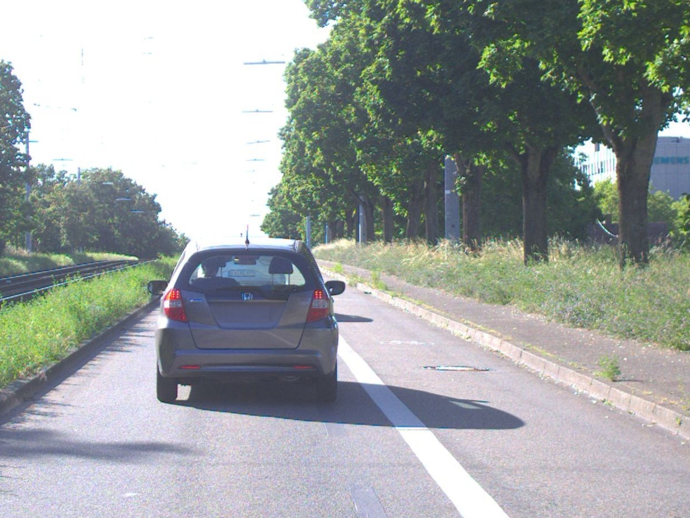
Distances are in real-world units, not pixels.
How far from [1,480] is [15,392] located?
15.9ft

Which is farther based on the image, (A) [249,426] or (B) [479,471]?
(A) [249,426]

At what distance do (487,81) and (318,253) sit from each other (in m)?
25.6

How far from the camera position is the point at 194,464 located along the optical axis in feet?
41.6

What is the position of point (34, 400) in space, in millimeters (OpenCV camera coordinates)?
(-2824, 1274, 17602)

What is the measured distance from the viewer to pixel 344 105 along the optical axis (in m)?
69.8

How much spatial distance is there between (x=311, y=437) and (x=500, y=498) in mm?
3531

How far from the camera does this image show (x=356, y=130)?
67.9 meters

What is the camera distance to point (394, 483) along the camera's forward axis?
11894 millimetres

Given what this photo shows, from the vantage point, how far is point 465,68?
42685 mm

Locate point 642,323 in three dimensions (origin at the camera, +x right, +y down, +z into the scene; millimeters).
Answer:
(3929, 844, 25899)

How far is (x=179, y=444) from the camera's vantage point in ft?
45.8

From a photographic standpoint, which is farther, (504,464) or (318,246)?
(318,246)

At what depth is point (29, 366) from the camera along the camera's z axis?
1833 centimetres

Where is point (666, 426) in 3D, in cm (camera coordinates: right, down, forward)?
(265, 137, 1617)

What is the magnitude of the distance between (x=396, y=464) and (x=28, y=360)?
20.9 feet

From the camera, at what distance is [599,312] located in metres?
29.3

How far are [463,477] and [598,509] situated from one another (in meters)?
1.40

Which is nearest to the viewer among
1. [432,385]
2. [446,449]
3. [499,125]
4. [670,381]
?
[446,449]

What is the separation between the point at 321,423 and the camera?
1577 centimetres

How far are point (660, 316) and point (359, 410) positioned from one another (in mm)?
8174

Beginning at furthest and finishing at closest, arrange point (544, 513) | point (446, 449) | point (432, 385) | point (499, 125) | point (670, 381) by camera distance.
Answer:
point (499, 125) > point (432, 385) > point (670, 381) > point (446, 449) > point (544, 513)

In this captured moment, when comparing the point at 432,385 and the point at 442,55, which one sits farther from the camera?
the point at 442,55
